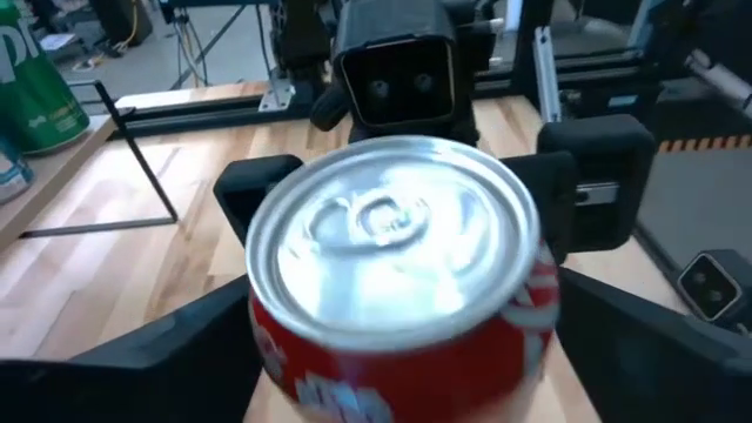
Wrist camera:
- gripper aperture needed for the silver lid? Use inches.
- 2.2 inches
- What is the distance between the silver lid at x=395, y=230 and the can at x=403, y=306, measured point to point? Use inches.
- 0.6 inches
